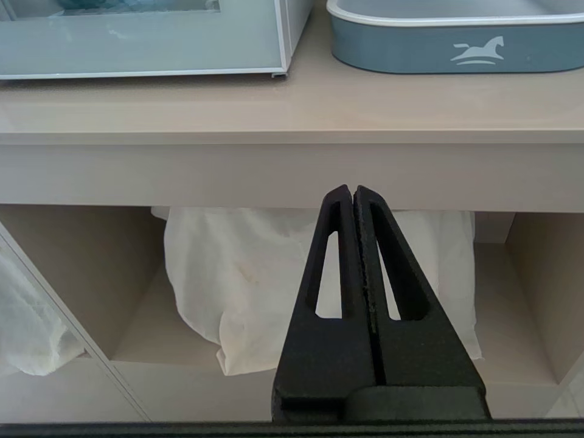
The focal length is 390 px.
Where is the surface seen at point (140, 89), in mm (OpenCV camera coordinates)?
(-175, -151, 473)

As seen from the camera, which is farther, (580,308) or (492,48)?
(580,308)

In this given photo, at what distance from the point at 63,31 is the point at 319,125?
0.309 metres

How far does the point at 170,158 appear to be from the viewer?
41.8 centimetres

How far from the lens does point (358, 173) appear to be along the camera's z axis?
15.71 inches

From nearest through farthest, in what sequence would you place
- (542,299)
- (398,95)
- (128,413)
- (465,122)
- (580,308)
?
(465,122)
(398,95)
(580,308)
(542,299)
(128,413)

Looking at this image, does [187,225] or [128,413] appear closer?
[187,225]

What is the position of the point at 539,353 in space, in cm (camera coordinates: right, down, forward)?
(44.5, 24.3, 68.1)

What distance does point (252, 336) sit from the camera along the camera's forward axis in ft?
2.361

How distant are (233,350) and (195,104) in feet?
1.505

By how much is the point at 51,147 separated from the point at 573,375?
2.646 ft

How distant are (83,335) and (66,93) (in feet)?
1.424

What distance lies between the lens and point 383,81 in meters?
0.443

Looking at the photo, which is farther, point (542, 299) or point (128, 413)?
point (128, 413)

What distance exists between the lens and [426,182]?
39.8 cm

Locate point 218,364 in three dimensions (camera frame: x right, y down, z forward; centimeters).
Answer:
(-13.7, 26.8, 74.5)

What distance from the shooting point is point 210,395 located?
81.9 cm

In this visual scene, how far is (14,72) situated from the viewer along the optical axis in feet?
1.608

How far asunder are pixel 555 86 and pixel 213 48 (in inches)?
14.58

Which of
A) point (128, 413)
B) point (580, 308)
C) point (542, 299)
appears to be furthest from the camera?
point (128, 413)

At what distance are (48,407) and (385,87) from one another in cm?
105.2

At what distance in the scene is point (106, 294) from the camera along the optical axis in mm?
762

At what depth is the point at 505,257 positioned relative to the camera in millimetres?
832
